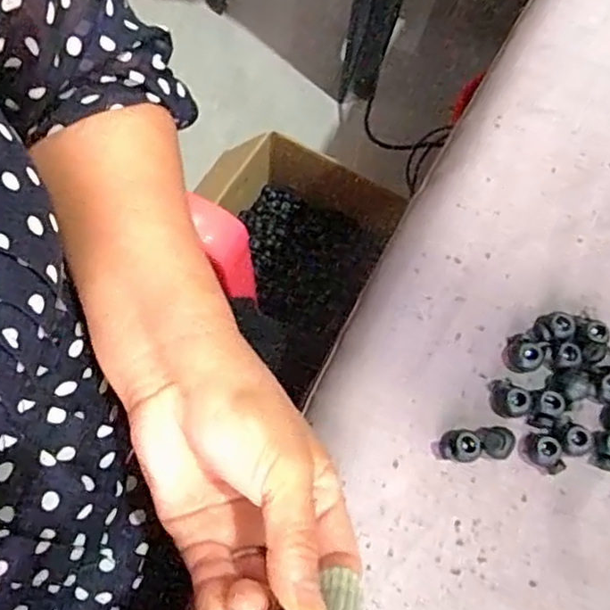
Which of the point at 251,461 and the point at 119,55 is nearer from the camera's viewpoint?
the point at 251,461

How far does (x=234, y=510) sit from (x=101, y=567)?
0.279ft

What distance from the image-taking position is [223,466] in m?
0.250

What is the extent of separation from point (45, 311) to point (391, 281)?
0.198 meters

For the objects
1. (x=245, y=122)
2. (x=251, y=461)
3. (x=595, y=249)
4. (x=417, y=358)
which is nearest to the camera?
(x=251, y=461)

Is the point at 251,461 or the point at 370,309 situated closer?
the point at 251,461

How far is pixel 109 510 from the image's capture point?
0.308 meters

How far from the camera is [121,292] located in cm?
27.7

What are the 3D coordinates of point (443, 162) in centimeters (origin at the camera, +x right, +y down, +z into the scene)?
(8.3, -8.6, 39.8)

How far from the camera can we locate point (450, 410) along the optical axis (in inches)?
13.45

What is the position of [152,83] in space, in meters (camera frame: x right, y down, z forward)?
(-0.078, -0.112, 0.316)

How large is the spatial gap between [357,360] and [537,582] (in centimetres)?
13.2

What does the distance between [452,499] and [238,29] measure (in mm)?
983

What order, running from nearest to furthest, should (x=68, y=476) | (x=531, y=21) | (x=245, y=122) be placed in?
(x=68, y=476) < (x=531, y=21) < (x=245, y=122)

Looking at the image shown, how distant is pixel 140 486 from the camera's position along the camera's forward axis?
1.100 feet

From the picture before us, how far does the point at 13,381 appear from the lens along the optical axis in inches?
8.61

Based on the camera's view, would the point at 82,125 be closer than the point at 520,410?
Yes

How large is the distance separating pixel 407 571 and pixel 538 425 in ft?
0.321

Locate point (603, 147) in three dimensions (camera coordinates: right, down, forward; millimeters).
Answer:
(179, -96, 409)

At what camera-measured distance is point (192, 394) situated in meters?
0.252

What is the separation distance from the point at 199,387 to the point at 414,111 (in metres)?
0.960

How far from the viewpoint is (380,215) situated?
808mm

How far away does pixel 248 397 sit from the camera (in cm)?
25.3
